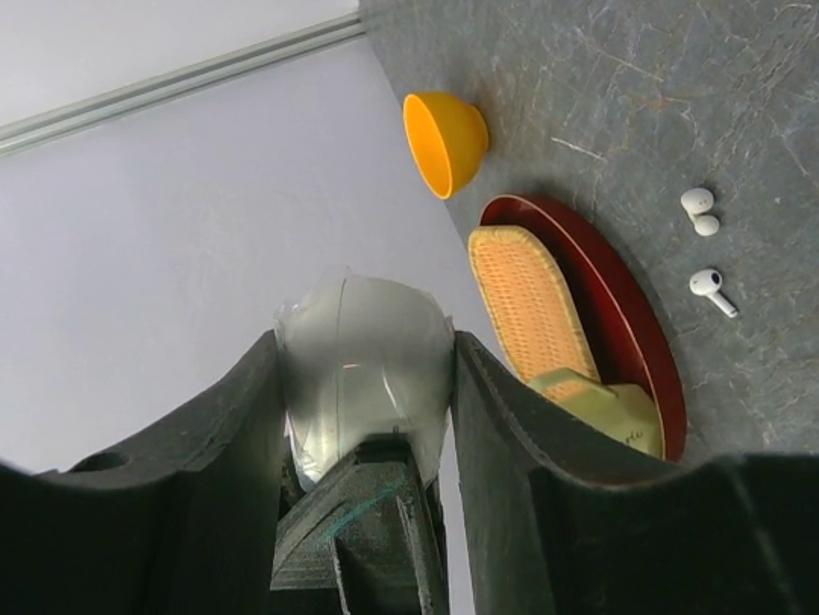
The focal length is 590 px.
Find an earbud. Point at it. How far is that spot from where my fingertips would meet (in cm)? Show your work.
Where the fingertips would meet: at (373, 340), depth: about 14.9 cm
Earbud: at (698, 199), depth: about 33.2 cm
Forward = object depth - fingertip depth = 33.2 - 14.9 = 18.3 cm
Right of the fingertips: about 18.1 cm
Down from the fingertips: about -5.3 cm
Total distance = sqrt(forward^2 + right^2 + down^2) = sqrt(18.3^2 + 18.1^2 + (-5.3)^2) = 26.3 cm
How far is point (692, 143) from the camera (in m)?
0.332
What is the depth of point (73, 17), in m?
0.706
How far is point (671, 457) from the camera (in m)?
0.451
